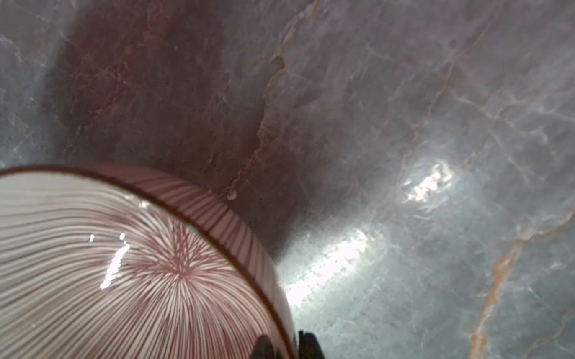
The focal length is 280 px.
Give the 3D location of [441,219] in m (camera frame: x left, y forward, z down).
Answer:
(-0.065, 0.119, 0.016)

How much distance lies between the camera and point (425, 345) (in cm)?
13.7

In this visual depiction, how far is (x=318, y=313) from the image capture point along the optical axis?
0.139m

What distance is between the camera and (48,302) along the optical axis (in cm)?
10.7

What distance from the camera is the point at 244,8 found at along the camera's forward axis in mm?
107

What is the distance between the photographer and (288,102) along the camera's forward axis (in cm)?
11.4

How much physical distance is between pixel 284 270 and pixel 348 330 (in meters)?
0.044

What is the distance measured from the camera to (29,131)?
13.0 centimetres

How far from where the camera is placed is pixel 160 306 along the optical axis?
0.125m

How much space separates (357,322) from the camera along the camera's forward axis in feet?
0.451

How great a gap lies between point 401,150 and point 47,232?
13.6 cm

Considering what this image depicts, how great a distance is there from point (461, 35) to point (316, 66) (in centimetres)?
5.1

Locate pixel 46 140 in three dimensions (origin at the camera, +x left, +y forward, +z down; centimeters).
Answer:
(11.3, 13.0, -1.7)

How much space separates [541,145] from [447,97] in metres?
0.039

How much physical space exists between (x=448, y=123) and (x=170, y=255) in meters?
0.125

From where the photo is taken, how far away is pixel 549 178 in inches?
4.35

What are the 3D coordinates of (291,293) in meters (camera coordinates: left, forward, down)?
(-0.002, 0.137, 0.053)
